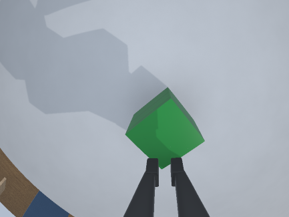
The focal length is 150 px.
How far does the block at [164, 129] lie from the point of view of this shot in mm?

106

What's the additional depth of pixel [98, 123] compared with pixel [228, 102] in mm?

21

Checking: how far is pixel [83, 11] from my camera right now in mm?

122

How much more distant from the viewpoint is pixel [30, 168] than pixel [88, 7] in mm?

79

